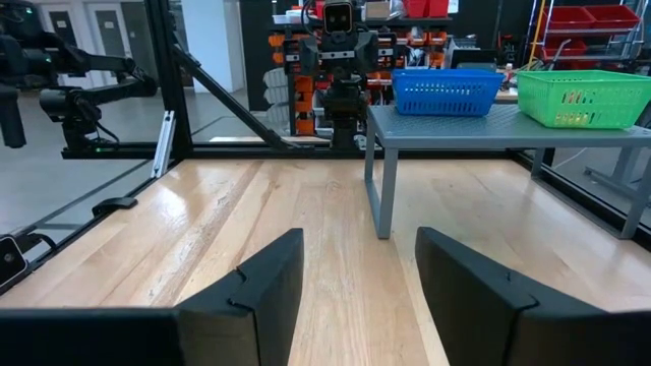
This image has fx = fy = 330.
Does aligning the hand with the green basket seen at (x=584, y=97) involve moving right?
yes
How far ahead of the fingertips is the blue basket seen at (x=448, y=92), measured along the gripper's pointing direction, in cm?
around 37.4 cm
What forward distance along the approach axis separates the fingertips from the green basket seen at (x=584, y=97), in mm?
around 288 mm
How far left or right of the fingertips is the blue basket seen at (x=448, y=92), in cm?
15.6 cm to the right
